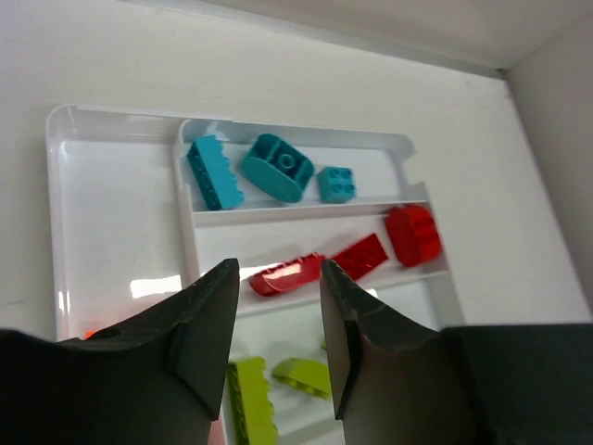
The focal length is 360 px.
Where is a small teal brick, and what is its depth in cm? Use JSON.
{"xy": [210, 166], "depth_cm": 29.1}
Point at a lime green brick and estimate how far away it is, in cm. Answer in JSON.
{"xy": [247, 384], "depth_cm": 25.6}
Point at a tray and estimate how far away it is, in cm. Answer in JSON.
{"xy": [136, 235], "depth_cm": 28.4}
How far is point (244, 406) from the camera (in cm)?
25.1
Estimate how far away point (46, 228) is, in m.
0.26
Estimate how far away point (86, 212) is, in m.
0.27
